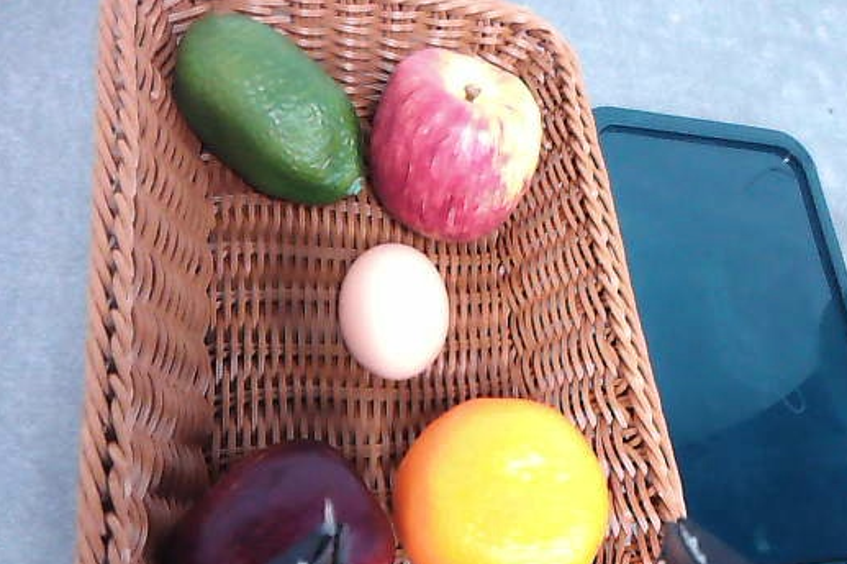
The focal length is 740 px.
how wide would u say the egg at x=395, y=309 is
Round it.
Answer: Roughly 4 centimeters.
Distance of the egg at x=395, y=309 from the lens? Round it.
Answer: Looks like 28 centimeters.
